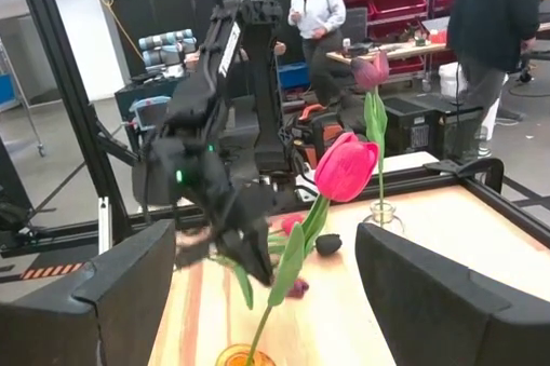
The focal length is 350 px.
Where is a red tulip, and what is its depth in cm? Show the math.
Position in the image: (347, 164)
Opposite edges: (330, 199), (358, 142)
Size in pixels = √((358 − 330)² + (199 − 142)²) = 64 px
Real size ≈ 4.2 cm
Distance = focal length × real size ÷ size in pixels = 350 × 4.2 ÷ 64 = 23.0 cm
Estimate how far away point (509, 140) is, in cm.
268.7
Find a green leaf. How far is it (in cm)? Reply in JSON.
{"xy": [294, 254], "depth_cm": 25.1}
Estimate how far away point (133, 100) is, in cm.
265.4
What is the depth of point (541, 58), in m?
3.30
